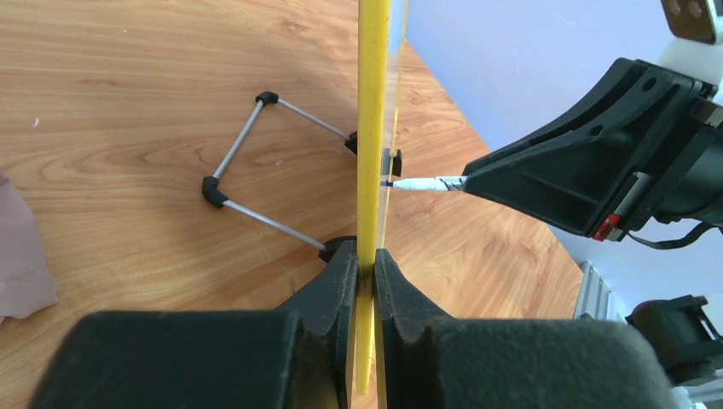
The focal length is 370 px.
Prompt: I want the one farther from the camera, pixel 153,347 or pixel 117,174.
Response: pixel 117,174

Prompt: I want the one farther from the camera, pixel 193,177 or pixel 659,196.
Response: pixel 193,177

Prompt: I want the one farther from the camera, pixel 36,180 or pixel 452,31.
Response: pixel 452,31

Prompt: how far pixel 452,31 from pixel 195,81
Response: 0.638 metres

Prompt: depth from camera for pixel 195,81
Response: 0.320 metres

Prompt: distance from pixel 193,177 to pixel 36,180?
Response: 0.087 metres

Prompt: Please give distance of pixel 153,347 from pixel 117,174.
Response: 0.247 metres

